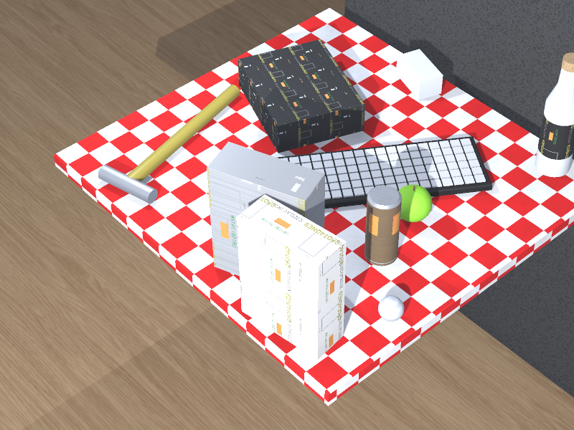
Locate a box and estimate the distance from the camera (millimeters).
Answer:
(291, 275), 1741 millimeters

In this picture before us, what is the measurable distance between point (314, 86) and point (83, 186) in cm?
44.5

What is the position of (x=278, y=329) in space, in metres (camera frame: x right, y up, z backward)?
(-0.014, -0.173, -1.851)

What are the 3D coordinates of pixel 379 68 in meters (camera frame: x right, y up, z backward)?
(0.175, 0.278, -2.329)

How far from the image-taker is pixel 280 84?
219.8cm

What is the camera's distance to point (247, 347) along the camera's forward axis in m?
2.68

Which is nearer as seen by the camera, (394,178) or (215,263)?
(215,263)

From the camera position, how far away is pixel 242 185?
1.80 meters

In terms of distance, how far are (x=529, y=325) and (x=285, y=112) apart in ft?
2.57

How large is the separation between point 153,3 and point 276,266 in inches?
79.79

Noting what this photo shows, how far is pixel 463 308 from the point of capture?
2.73 meters

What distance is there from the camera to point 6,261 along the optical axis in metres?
2.87

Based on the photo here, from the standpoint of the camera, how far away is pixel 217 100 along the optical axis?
2.23 meters

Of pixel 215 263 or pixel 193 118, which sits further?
pixel 193 118

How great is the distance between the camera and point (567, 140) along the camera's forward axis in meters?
2.05

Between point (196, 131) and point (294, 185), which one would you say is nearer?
point (294, 185)

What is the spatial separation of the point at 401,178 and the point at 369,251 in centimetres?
19.3

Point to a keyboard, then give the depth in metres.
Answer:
(399, 169), 2.099 metres

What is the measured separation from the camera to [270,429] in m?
2.52
